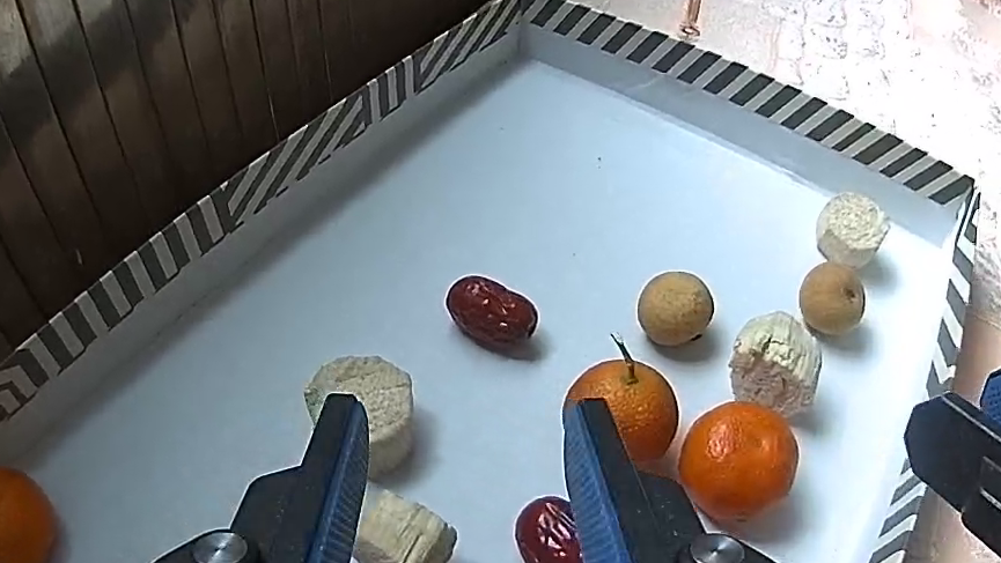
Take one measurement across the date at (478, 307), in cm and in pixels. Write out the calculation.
Real size ≈ 2.9 cm
Edge pixels: (448, 291), (530, 335)
Apparent size = √((530 - 448)² + (335 - 291)²) = 93 px
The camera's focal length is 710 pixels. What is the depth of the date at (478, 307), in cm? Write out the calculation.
Distance from the camera = focal length · real size / apparent size = 710 · 2.9 / 93 = 22.1 cm
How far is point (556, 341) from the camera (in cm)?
22.5
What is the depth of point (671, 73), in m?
0.30
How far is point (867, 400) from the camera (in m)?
0.21
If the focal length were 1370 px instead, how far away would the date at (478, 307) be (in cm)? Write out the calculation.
Distance from the camera = focal length · real size / apparent size = 1370 · 2.9 / 93 = 42.7 cm
